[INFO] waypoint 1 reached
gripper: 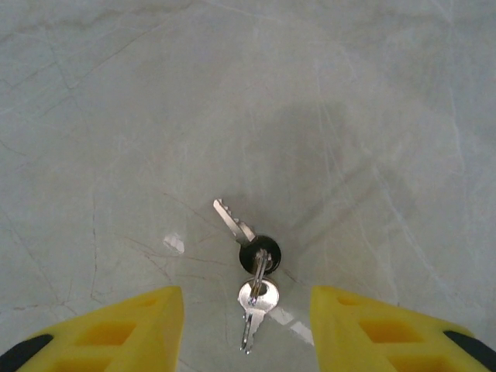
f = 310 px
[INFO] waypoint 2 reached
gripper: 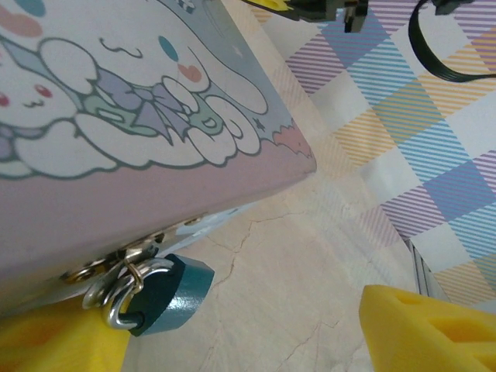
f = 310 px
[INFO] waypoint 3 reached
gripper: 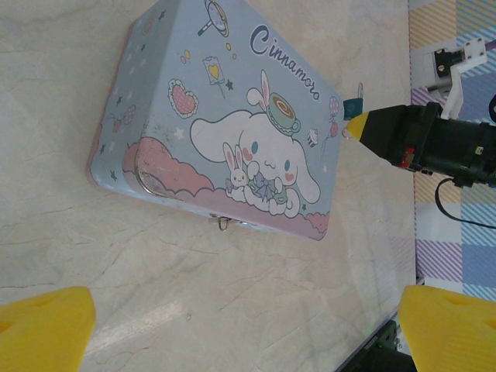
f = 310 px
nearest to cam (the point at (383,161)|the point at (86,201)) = point at (86,201)
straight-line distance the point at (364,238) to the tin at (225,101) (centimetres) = 39
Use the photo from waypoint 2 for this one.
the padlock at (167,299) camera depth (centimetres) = 8
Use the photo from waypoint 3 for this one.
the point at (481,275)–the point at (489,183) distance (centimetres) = 49
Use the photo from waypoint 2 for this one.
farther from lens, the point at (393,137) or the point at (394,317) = point at (393,137)
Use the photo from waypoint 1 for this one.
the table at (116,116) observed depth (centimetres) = 10
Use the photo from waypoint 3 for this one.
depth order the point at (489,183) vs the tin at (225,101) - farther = point at (489,183)
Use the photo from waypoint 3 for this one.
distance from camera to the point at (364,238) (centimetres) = 48
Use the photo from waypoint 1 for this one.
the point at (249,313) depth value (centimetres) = 11
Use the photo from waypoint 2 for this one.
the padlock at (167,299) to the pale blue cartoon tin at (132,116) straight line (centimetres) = 5
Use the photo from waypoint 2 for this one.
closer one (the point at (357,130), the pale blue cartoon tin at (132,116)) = pale blue cartoon tin at (132,116)
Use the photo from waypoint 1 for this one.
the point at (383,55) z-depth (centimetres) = 9
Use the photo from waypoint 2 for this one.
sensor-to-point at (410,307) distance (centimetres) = 7
